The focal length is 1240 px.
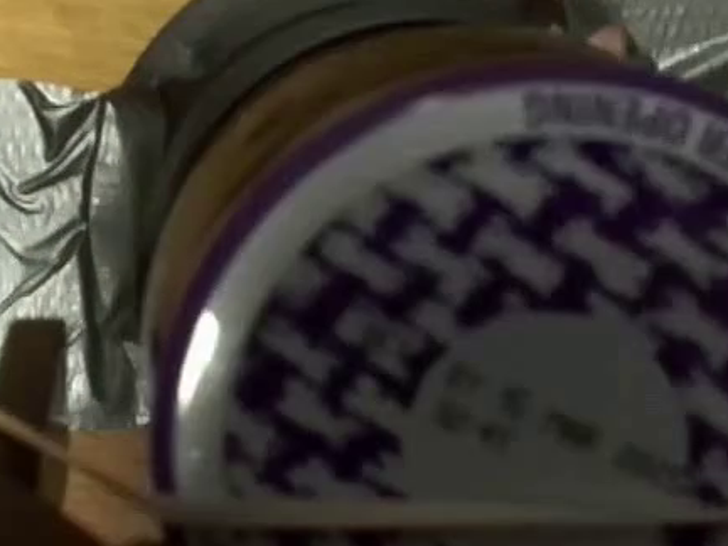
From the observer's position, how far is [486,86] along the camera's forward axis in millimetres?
104

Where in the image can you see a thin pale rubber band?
(531, 514)

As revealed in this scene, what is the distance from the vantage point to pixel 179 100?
226 millimetres

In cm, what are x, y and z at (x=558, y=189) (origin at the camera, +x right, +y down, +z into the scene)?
(1.6, -0.7, 10.6)

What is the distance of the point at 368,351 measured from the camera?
10.6 cm

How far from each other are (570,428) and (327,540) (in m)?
0.02

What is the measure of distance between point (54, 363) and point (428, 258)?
2.15 inches

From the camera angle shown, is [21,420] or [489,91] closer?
[489,91]

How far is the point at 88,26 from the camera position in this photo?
22.9 centimetres

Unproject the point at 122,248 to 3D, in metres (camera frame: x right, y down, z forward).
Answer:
(-0.047, -0.005, 0.235)

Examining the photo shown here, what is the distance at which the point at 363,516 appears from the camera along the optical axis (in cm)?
10.6

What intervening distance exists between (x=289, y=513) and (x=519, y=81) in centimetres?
4.1

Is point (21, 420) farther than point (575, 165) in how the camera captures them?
Yes

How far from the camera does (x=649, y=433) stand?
0.11 meters

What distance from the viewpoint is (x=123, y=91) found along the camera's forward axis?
229mm

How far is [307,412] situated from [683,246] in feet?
0.11

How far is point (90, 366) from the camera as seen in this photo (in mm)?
239
